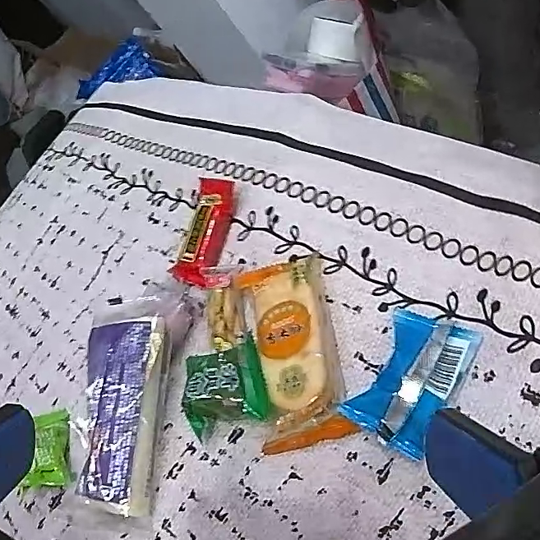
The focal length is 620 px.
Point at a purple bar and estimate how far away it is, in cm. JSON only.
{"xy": [122, 408], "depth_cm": 31.9}
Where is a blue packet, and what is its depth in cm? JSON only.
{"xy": [417, 380], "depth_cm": 25.8}
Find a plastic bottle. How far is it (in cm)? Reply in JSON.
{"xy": [326, 47], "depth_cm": 77.0}
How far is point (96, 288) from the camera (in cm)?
45.2
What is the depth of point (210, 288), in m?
0.35
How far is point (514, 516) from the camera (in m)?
0.07
